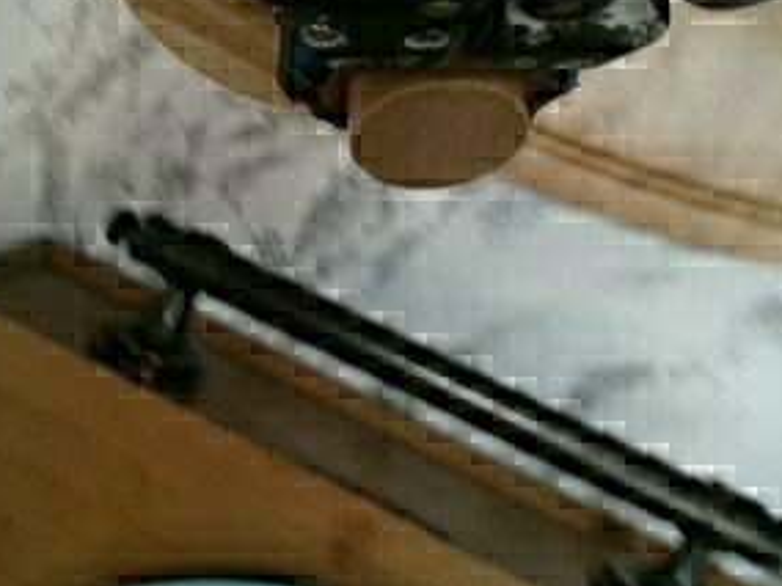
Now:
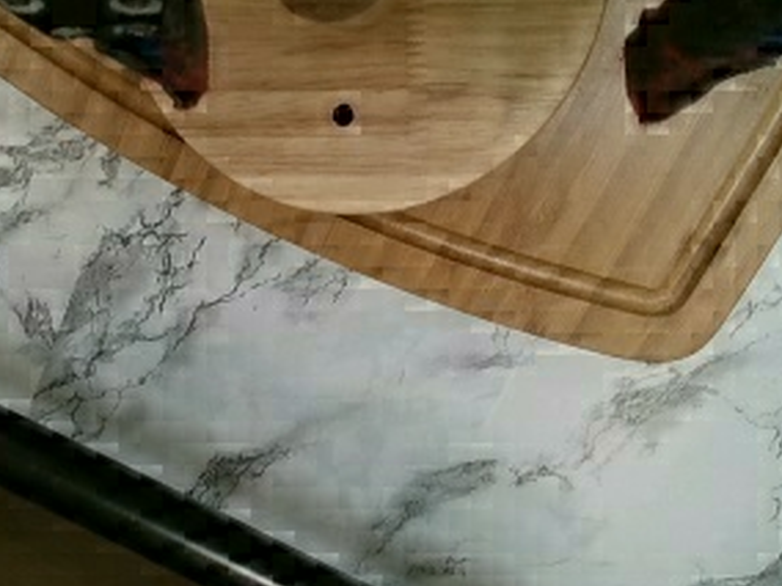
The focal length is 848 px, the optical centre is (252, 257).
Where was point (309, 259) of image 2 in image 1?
[505, 195]
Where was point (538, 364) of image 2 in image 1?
[693, 280]
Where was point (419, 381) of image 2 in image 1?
[593, 295]
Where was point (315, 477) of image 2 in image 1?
[500, 379]
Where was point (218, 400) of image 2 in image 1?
[421, 313]
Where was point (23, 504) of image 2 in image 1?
[269, 386]
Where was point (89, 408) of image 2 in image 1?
hidden
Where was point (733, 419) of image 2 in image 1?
out of view
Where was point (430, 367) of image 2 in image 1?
[603, 283]
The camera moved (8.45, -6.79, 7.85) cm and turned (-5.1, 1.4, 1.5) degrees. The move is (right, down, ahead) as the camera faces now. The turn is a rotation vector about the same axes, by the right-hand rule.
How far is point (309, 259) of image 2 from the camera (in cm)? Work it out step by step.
In image 1: (505, 195)
Lens distortion: small
Corrected for the turn = (505, 195) rotated by (5.1, -1.4, -1.5) degrees = (482, 113)
Shift in x = 482 - 309 = 173 px
Pixels from centre = 482 - 252 = 230 px
Depth = (focal length × move right - pixels from centre × move ahead) / shift = (848 × 8.45 - 230 × 7.85) / 173 = (7165.6 - 1805.5) / 173 = 5360.1 / 173 = 31.0 cm
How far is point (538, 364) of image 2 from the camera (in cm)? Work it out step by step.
In image 1: (693, 280)
Lens distortion: small
Corrected for the turn = (693, 280) rotated by (5.1, -1.4, -1.5) degrees = (667, 193)
Shift in y = 193 - 364 = -171 px
Pixels from centre = 193 - 257 = -64 px
Depth = (focal length × move down - pixels from centre × move ahead) / shift = (848 × (-6.79) - (-64) × 7.85) / (-171) = (-5757.92 - (-502.4)) / (-171) = -5255.52 / (-171) = 30.7 cm
